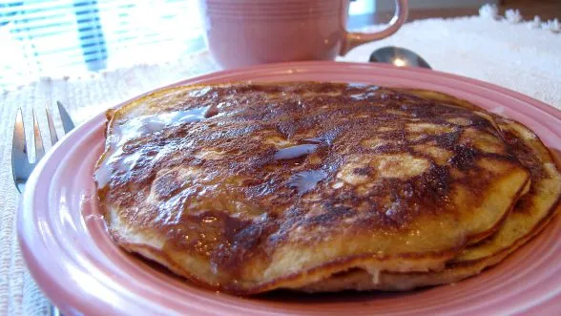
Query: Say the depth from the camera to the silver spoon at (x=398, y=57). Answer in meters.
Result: It's about 0.491 meters away.
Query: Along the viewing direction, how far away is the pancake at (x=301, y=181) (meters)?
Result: Maybe 0.268 meters.
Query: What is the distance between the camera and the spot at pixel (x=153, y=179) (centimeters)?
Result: It's about 27.9 centimeters away.
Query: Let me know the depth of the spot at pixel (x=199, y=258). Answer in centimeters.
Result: The depth is 24.9 centimeters.
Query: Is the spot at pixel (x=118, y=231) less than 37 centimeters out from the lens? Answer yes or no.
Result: yes
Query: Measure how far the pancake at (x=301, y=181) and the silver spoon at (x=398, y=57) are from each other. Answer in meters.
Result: 0.249 meters or so.
